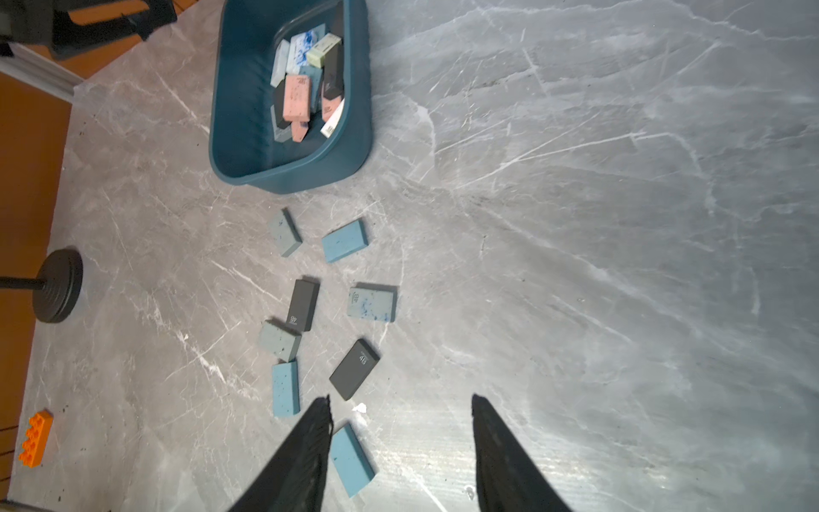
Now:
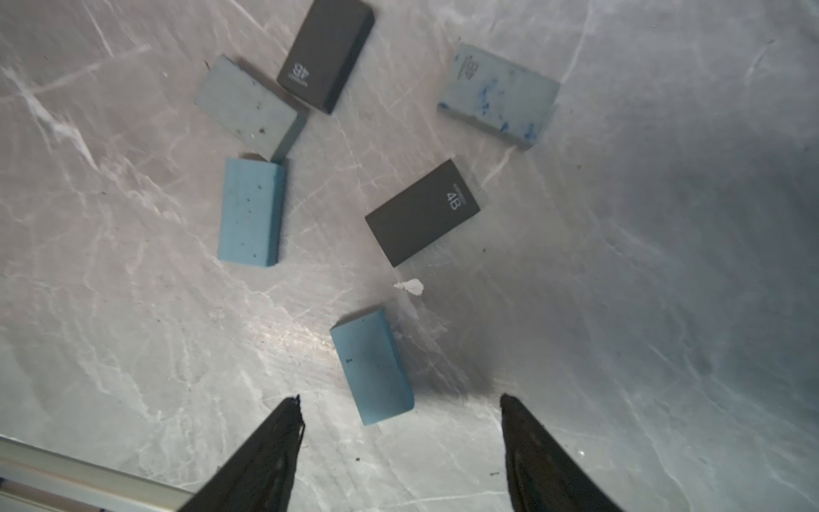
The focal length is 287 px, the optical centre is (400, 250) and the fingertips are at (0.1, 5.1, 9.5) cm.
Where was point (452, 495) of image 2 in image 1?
out of view
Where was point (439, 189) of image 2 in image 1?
[356, 356]
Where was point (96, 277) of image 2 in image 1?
[228, 439]
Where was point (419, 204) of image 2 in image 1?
[349, 365]
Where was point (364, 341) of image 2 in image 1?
[340, 445]
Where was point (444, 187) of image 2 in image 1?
[357, 354]
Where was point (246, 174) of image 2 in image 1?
[279, 371]
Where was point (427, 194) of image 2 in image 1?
[350, 360]
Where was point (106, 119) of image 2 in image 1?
[227, 358]
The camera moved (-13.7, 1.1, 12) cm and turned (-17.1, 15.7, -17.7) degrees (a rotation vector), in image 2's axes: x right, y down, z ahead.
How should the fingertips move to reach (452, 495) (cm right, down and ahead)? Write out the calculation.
In image 1: out of view, so can't triangulate
Depth ~ 13.8 cm
Right of the camera ~ 2.5 cm
Down from the camera ~ 11.0 cm
Offset = (right, down, depth) - fingertips = (2.5, 11.0, 13.8) - (0.1, 5.1, 9.5) = (2.4, 5.9, 4.3) cm
Would closing now pinch that exact spot? no
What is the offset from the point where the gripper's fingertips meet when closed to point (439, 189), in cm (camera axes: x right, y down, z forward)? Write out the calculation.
In image 1: (356, 356)
Lens distortion: small
With the camera's turn undone = (356, 356) rotated by (17.1, -15.7, 17.7) degrees = (256, 241)
Parallax in x = 256 - 439 = -183 px
Pixels from centre = 256 - 400 = -144 px
Depth = (focal length * move right - pixels from centre * move ahead) / parallax = (287 * (-13.7) - (-144) * 12) / (-183) = (-3931.9 - (-1728)) / (-183) = -2203.9 / (-183) = 12.0 cm
Right of the camera ~ 1.7 cm
Down from the camera ~ -2.4 cm
Offset = (right, down, depth) - fingertips = (1.7, -2.4, 12.0) - (0.1, 5.1, 9.5) = (1.6, -7.5, 2.5) cm
Would closing now pinch that exact spot? no
